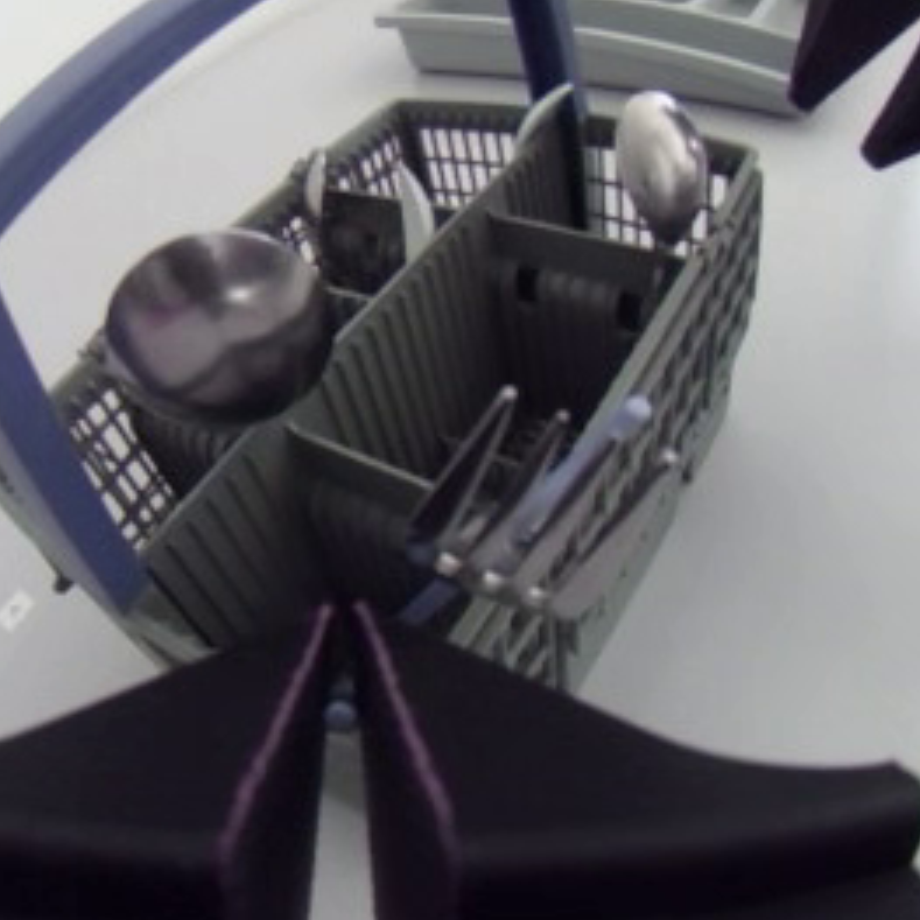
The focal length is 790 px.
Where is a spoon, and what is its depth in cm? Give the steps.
Pixel: (218, 313)
Opposite edges: (106, 327), (327, 327)
Apparent size = 327 - 106 = 221 px
Real size ≈ 4.1 cm
Depth = focal length × real size / apparent size = 790 × 4.1 / 221 = 14.7 cm
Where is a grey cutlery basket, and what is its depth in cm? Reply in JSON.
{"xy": [543, 309], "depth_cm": 24.5}
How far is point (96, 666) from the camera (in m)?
0.30
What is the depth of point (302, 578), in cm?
21.5
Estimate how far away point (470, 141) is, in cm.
29.4
